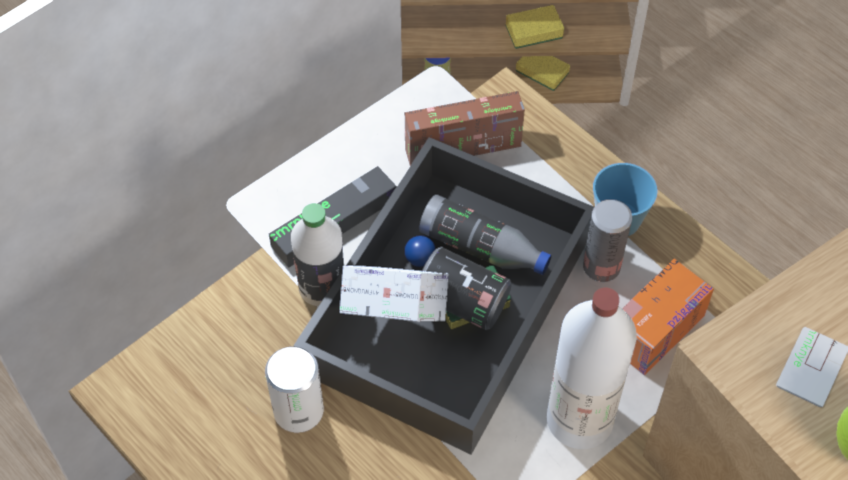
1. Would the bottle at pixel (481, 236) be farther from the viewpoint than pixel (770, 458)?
Yep.
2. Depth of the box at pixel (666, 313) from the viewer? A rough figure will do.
6 ft.
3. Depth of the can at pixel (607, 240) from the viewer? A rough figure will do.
6 ft.
